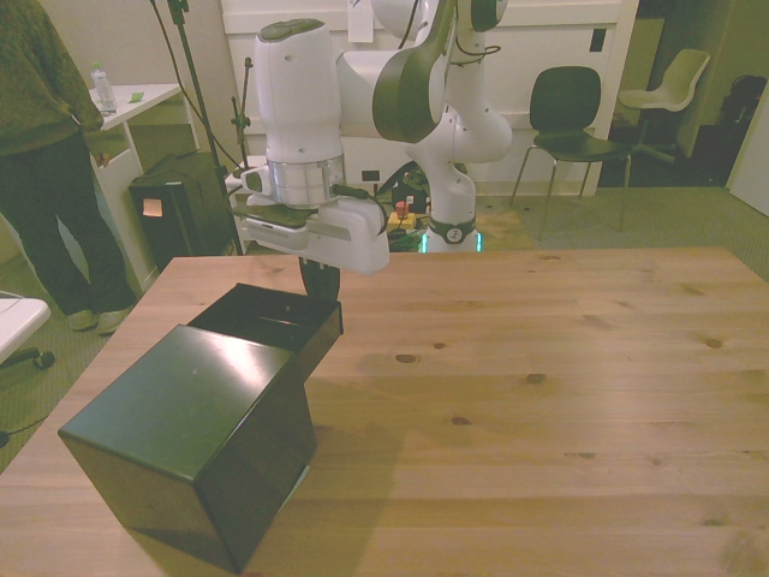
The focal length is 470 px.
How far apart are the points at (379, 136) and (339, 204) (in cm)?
9.8
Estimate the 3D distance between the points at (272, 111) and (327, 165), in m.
0.075
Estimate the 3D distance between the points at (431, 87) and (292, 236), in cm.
23.1
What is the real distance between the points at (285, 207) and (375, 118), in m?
0.142
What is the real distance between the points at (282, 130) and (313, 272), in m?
0.179
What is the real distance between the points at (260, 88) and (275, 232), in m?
0.175
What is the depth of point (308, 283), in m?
0.601
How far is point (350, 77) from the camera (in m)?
0.512
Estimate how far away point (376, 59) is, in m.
0.506
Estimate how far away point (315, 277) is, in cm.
58.8
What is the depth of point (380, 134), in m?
0.535
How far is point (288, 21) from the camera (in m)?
0.471
